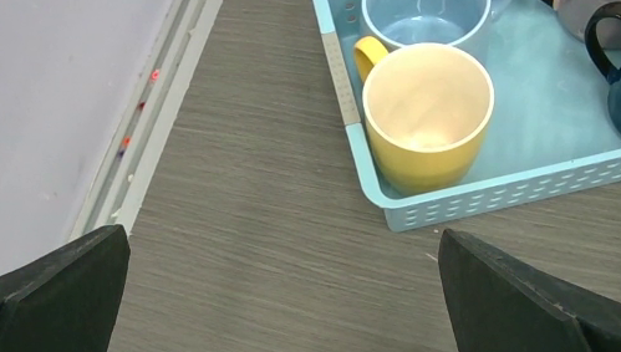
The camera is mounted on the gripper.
Input: Report the depth value at the blue basket at (x=560, y=180). (Unit: centimetres)
Output: 36 centimeters.
Input: farther from camera: the spot at (x=245, y=327) or the spot at (x=111, y=138)?
Output: The spot at (x=111, y=138).
Input: Depth comparison between the spot at (x=417, y=74) and the spot at (x=256, y=212): which is farther?
Output: The spot at (x=256, y=212).
Input: Can you tell how far the spot at (x=6, y=342) is from the camera? (Unit: centimetres)
Output: 9 centimeters.
